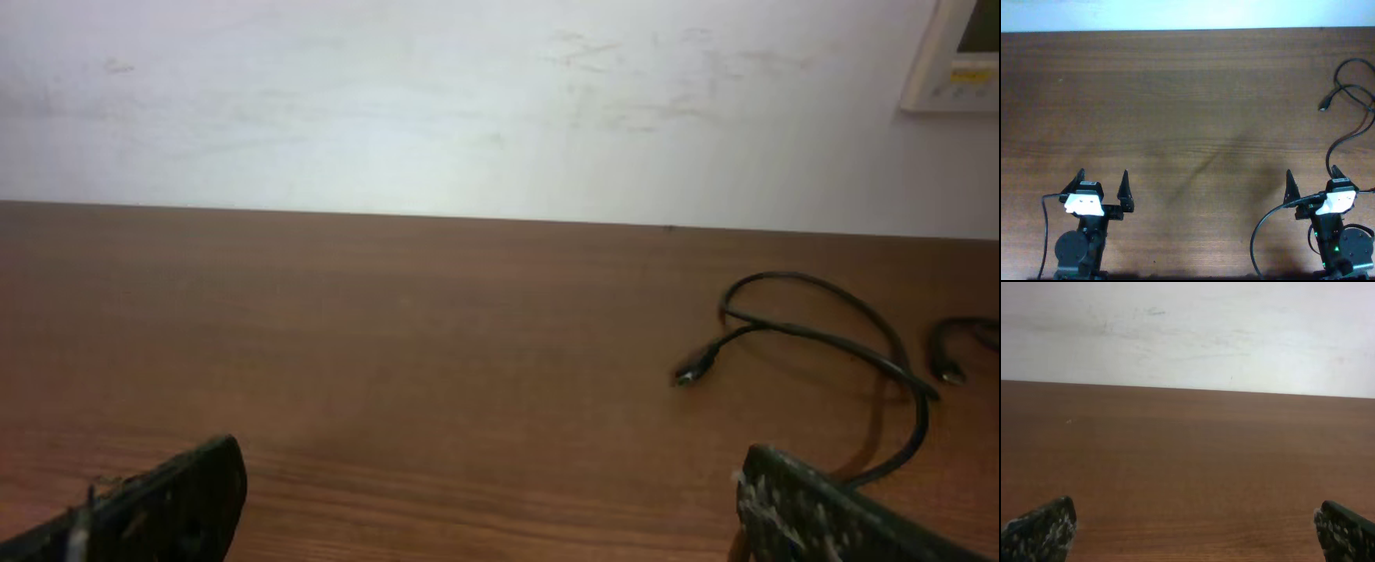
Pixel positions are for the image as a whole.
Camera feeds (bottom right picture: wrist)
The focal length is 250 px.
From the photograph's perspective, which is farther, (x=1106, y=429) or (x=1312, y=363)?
(x=1312, y=363)

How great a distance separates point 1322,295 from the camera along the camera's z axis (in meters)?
0.529

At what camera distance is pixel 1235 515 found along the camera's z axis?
11.96 inches

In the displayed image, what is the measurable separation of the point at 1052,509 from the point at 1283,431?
1.507 feet

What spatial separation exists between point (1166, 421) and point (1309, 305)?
0.404 m

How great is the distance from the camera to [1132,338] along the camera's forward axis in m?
0.573

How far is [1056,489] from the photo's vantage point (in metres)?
0.328

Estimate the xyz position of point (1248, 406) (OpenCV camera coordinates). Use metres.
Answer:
(0.138, -0.036, 0.569)

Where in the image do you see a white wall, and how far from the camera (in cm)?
[1201,329], 56.3 cm

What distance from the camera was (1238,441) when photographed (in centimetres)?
44.2

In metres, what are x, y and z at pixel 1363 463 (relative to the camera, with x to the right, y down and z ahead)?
(0.296, 0.070, 0.407)

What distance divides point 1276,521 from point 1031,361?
1.999ft

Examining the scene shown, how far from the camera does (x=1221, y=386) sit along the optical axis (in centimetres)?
63.3

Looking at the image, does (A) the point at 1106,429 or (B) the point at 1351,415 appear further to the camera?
(B) the point at 1351,415

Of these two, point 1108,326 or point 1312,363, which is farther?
point 1312,363

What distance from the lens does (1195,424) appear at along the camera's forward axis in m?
0.484

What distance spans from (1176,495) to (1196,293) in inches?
16.38

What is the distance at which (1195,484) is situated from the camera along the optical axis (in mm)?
347
